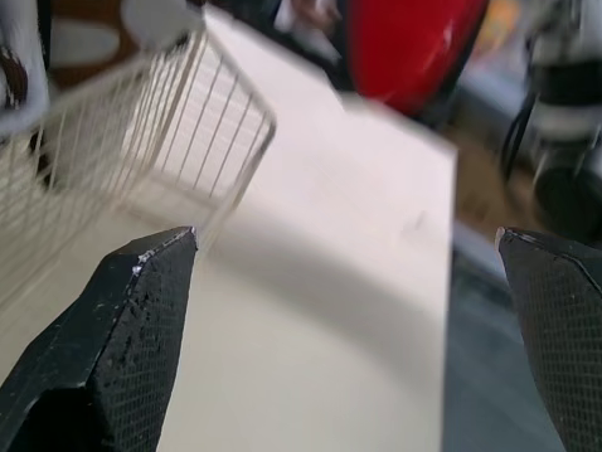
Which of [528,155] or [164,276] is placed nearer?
[164,276]

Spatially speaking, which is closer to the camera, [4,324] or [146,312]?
[146,312]

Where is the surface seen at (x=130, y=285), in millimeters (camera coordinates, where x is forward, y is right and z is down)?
(69, -24, 8)

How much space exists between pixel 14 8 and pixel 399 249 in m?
0.40

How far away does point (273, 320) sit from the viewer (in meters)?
0.34

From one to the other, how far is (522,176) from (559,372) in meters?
0.31

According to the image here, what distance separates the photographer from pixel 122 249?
0.08 metres

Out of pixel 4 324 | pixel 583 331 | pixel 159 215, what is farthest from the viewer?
pixel 159 215

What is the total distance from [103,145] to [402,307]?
0.27 m

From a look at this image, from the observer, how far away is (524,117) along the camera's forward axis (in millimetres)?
344

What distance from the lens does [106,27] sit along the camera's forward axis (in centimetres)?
20.0

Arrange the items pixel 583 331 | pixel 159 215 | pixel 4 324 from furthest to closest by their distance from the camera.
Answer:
pixel 159 215
pixel 4 324
pixel 583 331

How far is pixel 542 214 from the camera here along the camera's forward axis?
1.141 ft

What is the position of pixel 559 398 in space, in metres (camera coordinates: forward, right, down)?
(0.078, 0.041, 0.027)

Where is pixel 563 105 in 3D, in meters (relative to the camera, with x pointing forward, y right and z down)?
(0.314, 0.170, -0.078)

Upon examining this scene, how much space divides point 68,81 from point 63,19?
0.089ft

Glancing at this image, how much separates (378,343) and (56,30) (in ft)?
0.95

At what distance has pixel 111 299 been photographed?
0.220ft

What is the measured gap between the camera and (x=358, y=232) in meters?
0.47

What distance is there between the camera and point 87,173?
27.7 centimetres

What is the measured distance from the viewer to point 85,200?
0.33m

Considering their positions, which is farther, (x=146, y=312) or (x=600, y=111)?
(x=600, y=111)
